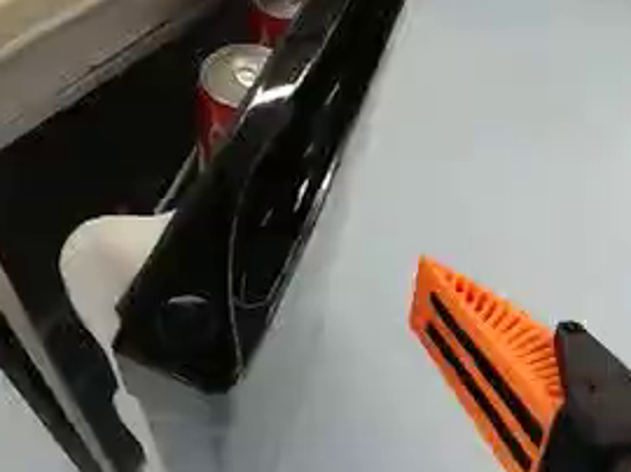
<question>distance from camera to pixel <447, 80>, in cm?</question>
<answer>140.6 centimetres, roughly.</answer>
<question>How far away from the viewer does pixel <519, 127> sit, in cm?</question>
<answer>134.7 centimetres or so.</answer>
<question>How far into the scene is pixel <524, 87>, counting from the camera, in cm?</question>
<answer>Around 143.4 centimetres.</answer>
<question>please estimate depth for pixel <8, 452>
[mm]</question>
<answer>The camera is 784 millimetres from pixel <8, 452>.</answer>
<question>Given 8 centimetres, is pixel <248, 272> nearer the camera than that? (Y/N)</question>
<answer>N</answer>
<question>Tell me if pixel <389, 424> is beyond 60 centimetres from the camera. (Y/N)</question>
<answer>Y</answer>
